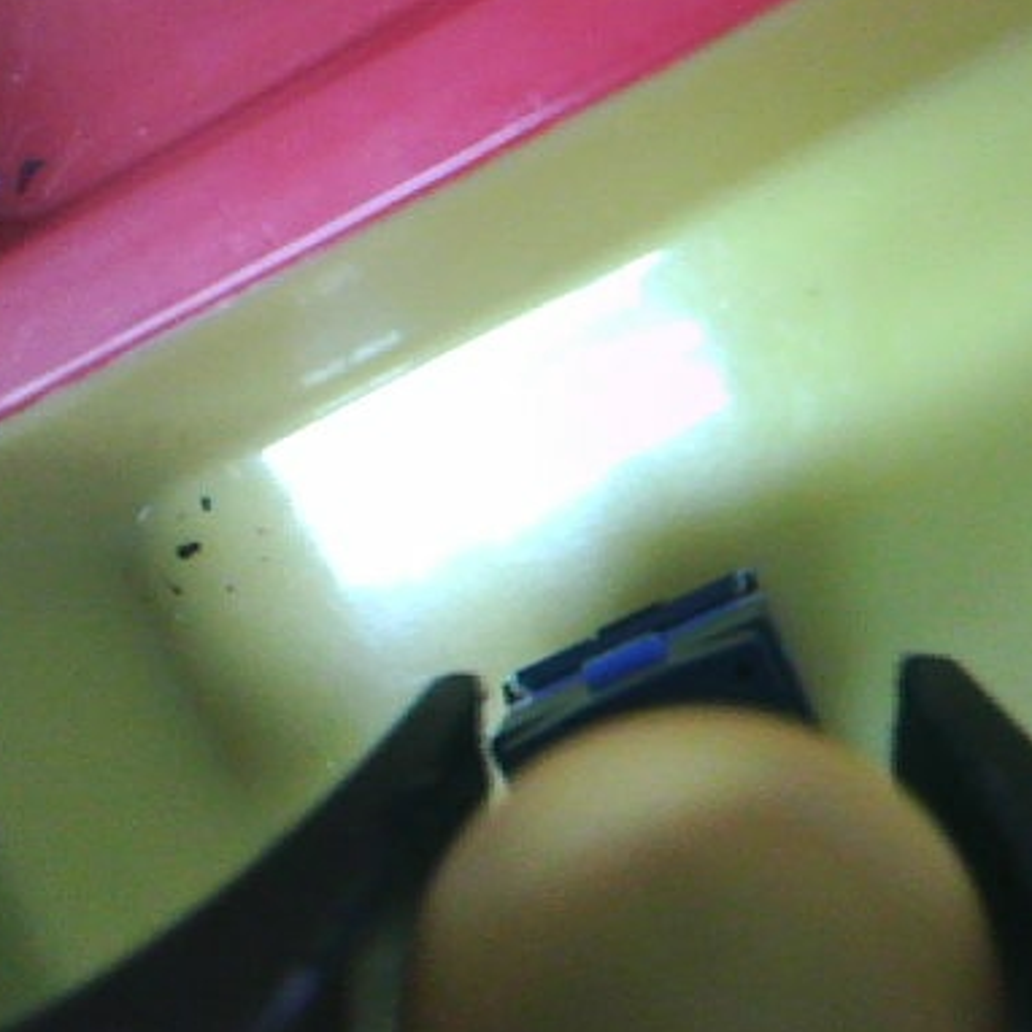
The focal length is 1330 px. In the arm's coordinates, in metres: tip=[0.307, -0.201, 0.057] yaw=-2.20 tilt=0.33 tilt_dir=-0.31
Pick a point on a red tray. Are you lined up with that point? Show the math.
Red tray: at (109, 101)
Spot straight below the gripper: (719, 772)
Error right in the picture ≈ -0.074 m
Error up in the picture ≈ 0.068 m
Picture right, in the arm's axes = (cos(yaw), sin(yaw)) = (cos(-2.20), sin(-2.20)) = (-0.589, -0.808)
Picture up, in the arm's axes = (-sin(yaw), cos(yaw)) = (0.808, -0.589)
Move = error right * picture right + error up * picture up = -0.074 * (-0.589, -0.808) + 0.068 * (0.808, -0.589) = (0.099, 0.020) m
Goal = tip + move = (0.307, -0.201) + (0.099, 0.020) = (0.406, -0.181) m
Distance to move = sqrt(0.099^2 + 0.020^2) = 0.101 m
Lined up (within 0.02 m)? 0.101 >= 0.02, so no
